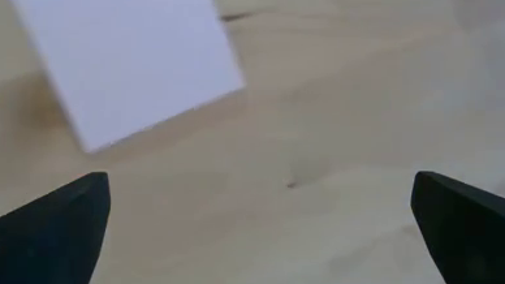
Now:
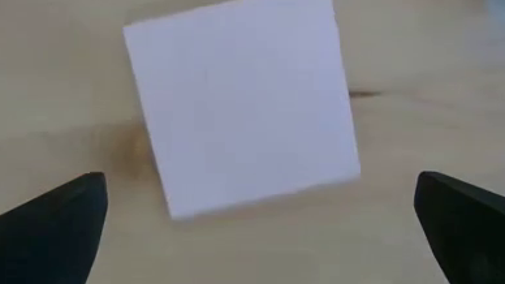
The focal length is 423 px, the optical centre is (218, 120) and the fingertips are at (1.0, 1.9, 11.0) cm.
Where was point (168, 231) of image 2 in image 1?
[86, 165]
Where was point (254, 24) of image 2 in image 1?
out of view
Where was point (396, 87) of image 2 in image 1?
[263, 6]
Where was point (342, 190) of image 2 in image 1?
[233, 103]
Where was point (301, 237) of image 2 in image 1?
[205, 150]
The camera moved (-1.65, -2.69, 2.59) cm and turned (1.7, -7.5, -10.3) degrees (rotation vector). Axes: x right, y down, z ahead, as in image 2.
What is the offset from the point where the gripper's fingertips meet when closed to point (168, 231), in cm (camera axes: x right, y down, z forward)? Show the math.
In image 1: (86, 165)
Lens distortion: small
Without the rotation = (86, 165) rotated by (-1.7, 7.5, 10.3) degrees = (137, 157)
Shift in y = 157 − 231 = -74 px
Pixels from centre = 157 − 120 = 37 px
Depth = (focal length × move down − pixels from centre × move ahead) / shift = (423 × (-2.69) − 37 × 2.59) / (-74) = (-1137.87 − 95.83) / (-74) = -1233.7 / (-74) = 16.7 cm
Right of the camera = (x − centre x) × depth / focal length = (168 − 218) × 16.7 / 423 = -2.0 cm
Down from the camera = (y − centre y) × depth / focal length = (231 − 120) × 16.7 / 423 = 4.4 cm
From the fingertips = (right, down, depth) − fingertips = (-2.0, 4.4, 16.7) − (1.0, 1.9, 11.0) = (-3.0, 2.5, 5.7) cm
Between the fingers? no
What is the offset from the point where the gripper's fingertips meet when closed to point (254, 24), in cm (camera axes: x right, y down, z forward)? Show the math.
In image 1: out of view, so can't triangulate
Depth ≈ 15.6 cm
Right of the camera = (x − centre x) × depth / focal length = (254 − 218) × 15.6 / 423 = 1.3 cm
Down from the camera = (y − centre y) × depth / focal length = (24 − 120) × 15.6 / 423 = -3.5 cm
From the fingertips = (right, down, depth) − fingertips = (1.3, -3.5, 15.6) − (1.0, 1.9, 11.0) = (0.3, -5.4, 4.6) cm
Between the fingers? no
